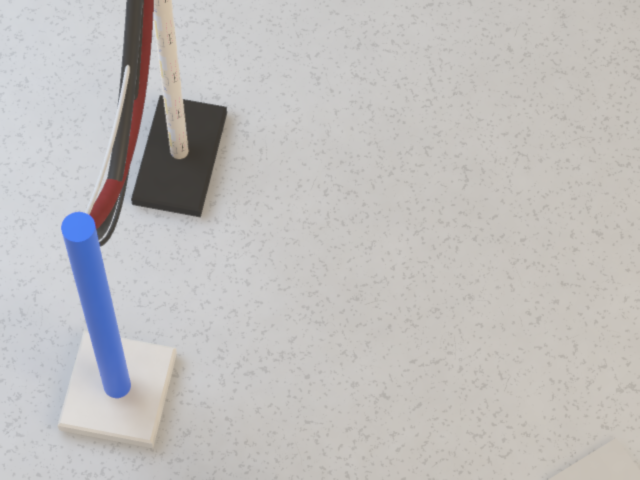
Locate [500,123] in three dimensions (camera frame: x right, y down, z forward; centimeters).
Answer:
(15.8, -10.2, 152.0)

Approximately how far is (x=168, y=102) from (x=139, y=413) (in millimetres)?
251

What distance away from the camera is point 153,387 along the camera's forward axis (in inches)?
54.72

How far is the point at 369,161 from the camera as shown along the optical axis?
1.501 meters

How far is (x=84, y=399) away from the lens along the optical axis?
138.4 centimetres

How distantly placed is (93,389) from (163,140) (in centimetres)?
23.4

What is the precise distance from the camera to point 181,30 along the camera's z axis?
61.31 inches

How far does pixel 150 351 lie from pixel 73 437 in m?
0.092

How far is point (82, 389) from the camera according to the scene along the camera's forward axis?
1.388m

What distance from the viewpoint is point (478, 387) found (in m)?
1.410

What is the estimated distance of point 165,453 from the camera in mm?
1381

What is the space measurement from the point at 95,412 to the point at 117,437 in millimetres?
27

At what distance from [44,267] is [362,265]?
0.267 m

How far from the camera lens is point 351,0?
61.97 inches

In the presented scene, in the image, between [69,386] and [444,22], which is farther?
[444,22]

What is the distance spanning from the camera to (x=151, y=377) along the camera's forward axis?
1.394 metres

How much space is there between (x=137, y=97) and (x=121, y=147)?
0.153 ft

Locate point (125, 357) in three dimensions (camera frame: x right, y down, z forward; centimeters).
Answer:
(-15.7, 9.5, 140.1)

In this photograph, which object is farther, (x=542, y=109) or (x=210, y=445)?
(x=542, y=109)

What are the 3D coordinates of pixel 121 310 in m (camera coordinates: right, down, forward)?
(-0.164, 0.058, 1.435)
